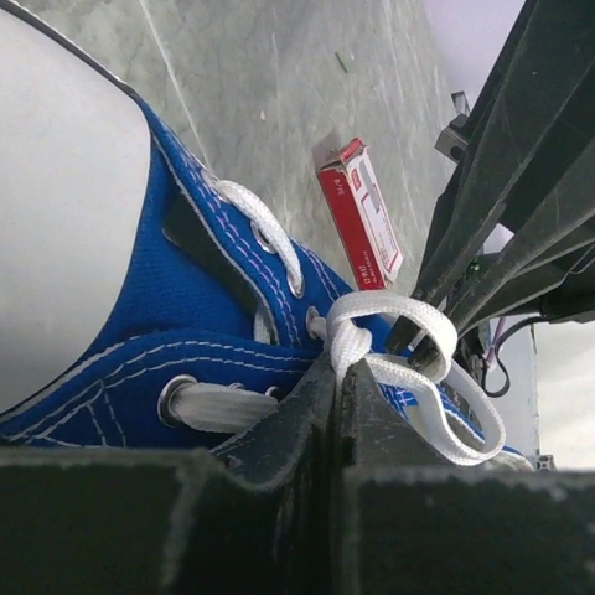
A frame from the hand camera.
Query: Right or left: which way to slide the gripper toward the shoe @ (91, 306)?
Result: The side of the gripper that the shoe @ (91, 306) is on is the left.
